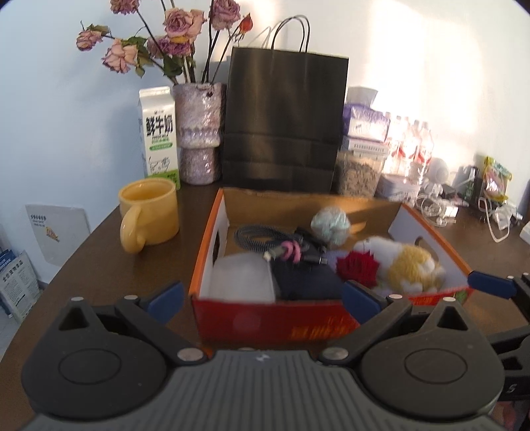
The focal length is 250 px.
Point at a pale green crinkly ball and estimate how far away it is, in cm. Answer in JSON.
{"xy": [331, 224], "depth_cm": 35.6}
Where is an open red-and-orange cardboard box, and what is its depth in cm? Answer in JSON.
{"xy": [275, 318], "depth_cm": 20.0}
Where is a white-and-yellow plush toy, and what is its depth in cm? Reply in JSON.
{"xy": [404, 262], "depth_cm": 25.2}
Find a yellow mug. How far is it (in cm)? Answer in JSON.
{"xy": [151, 214], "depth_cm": 33.2}
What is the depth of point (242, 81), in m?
0.467
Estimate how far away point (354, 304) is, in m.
0.117
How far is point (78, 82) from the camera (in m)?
0.523
